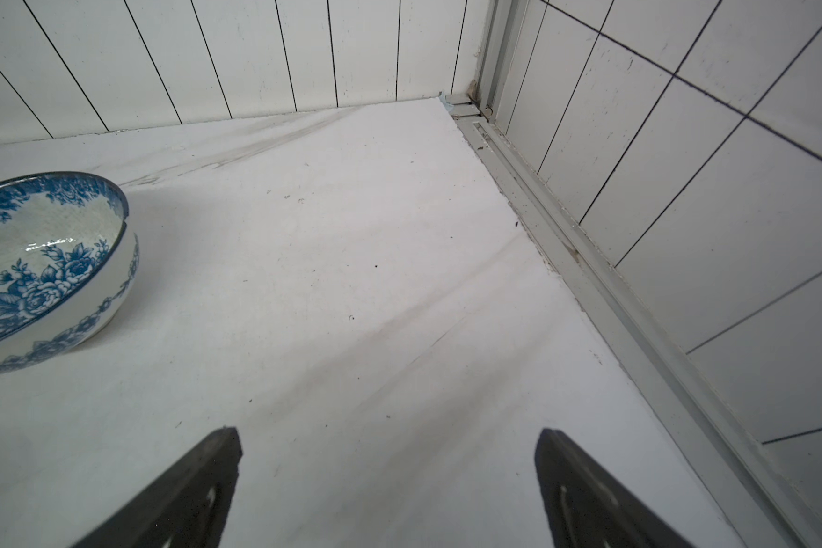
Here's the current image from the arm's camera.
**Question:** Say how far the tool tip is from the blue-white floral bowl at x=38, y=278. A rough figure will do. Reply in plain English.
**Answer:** It's 252 millimeters.

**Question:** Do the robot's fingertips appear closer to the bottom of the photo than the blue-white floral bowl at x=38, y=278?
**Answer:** Yes.

